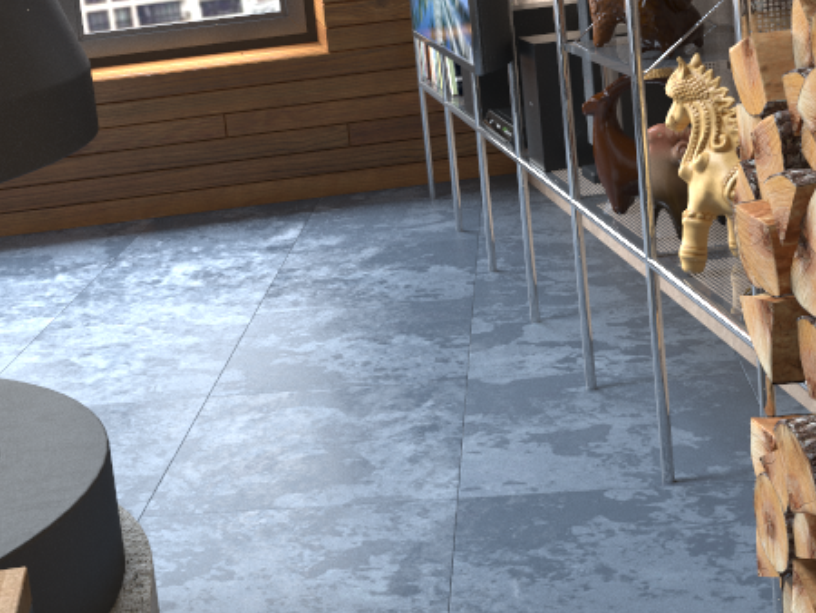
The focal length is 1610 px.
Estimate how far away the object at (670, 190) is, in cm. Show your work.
Endpoints: (652, 125), (652, 243)
Actual span ~ 22.1 cm
Span in the image = 243 - 125 = 118 px
Distance from the camera = focal length * actual span / span in the image = 1610 * 22.1 / 118 = 301.5 cm
